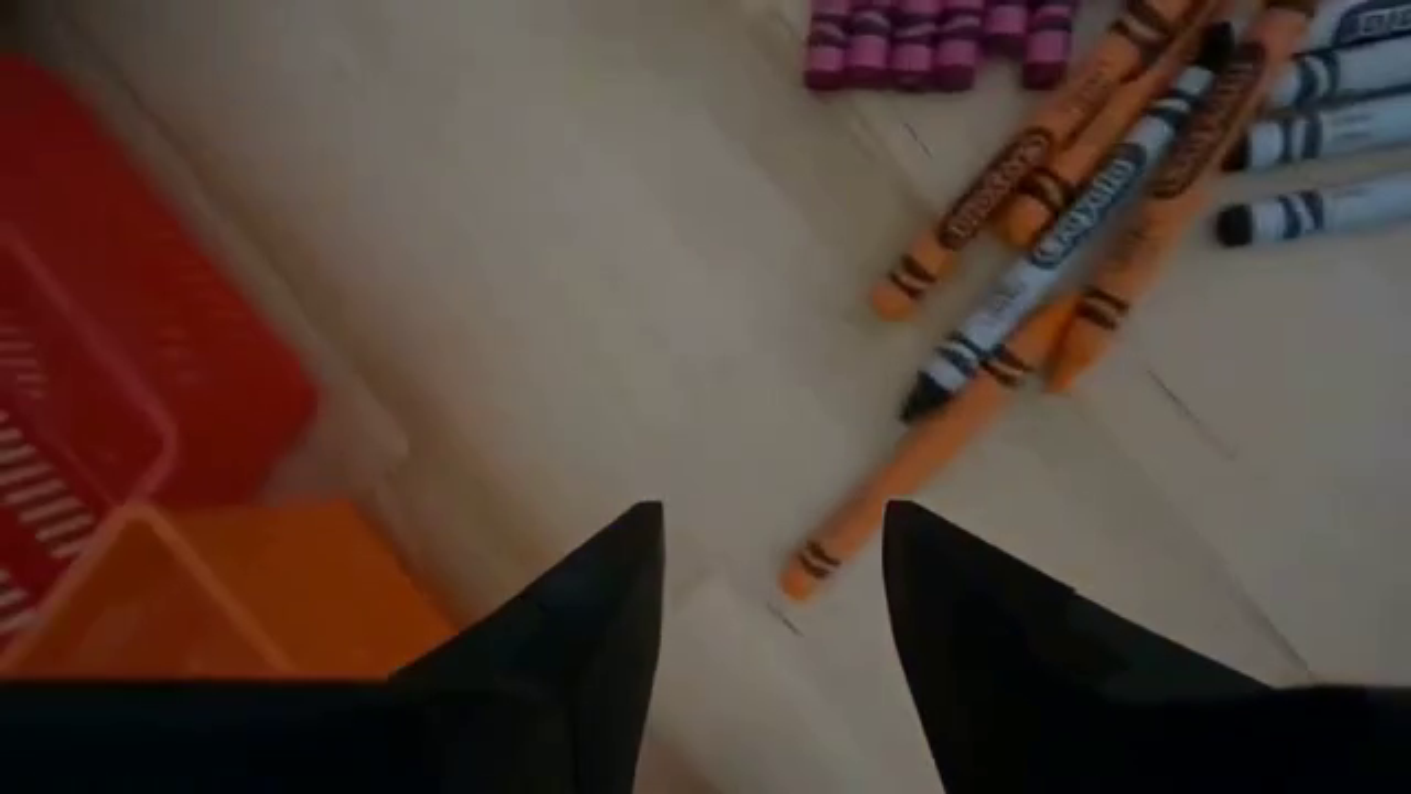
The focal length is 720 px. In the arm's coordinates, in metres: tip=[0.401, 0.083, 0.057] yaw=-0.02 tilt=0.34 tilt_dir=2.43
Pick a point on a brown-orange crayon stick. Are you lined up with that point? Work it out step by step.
Brown-orange crayon stick: pixel (929, 448)
Where the gripper would land: (825, 441)
Offset right in the picture ≈ 0.024 m
Offset up in the picture ≈ 0.000 m
Picture right, in the arm's axes = (cos(yaw), sin(yaw)) = (cos(-0.02), sin(-0.02)) = (1.000, -0.020)
Picture up, in the arm's axes = (-sin(yaw), cos(yaw)) = (0.020, 1.000)
Move = offset right × picture right + offset up × picture up = 0.024 × (1.000, -0.020) + 0.000 × (0.020, 1.000) = (0.024, 0.000) m
New position = tip + move = (0.401, 0.083) + (0.024, 0.000) = (0.425, 0.083) m
Length of the move = √(0.024² + 0.000²) = 0.024 m
Lined up (within 0.02 m)? 0.024 ≥ 0.02, so no
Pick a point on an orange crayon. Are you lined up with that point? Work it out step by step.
Orange crayon: pixel (1143, 34)
Where the gripper would land: (825, 441)
Offset right in the picture ≈ 0.058 m
Offset up in the picture ≈ 0.083 m
Picture right, in the arm's axes = (cos(yaw), sin(yaw)) = (cos(-0.02), sin(-0.02)) = (1.000, -0.020)
Picture up, in the arm's axes = (-sin(yaw), cos(yaw)) = (0.020, 1.000)
Move = offset right × picture right + offset up × picture up = 0.058 × (1.000, -0.020) + 0.083 × (0.020, 1.000) = (0.060, 0.082) m
New position = tip + move = (0.401, 0.083) + (0.060, 0.082) = (0.461, 0.165) m
Length of the move = √(0.060² + 0.082²) = 0.102 m
Lined up (within 0.02 m)? 0.102 ≥ 0.02, so no
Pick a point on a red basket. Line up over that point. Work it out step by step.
Red basket: pixel (159, 398)
Where the gripper would land: (825, 441)
Offset right in the picture ≈ -0.135 m
Offset up in the picture ≈ 0.011 m
Picture right, in the arm's axes = (cos(yaw), sin(yaw)) = (cos(-0.02), sin(-0.02)) = (1.000, -0.020)
Picture up, in the arm's axes = (-sin(yaw), cos(yaw)) = (0.020, 1.000)
Move = offset right × picture right + offset up × picture up = -0.135 × (1.000, -0.020) + 0.011 × (0.020, 1.000) = (-0.135, 0.014) m
New position = tip + move = (0.401, 0.083) + (-0.135, 0.014) = (0.266, 0.097) m
Length of the move = √((-0.135)² + 0.014²) = 0.136 m
Lined up before moving (within 0.02 m)? 0.136 ≥ 0.02, so no
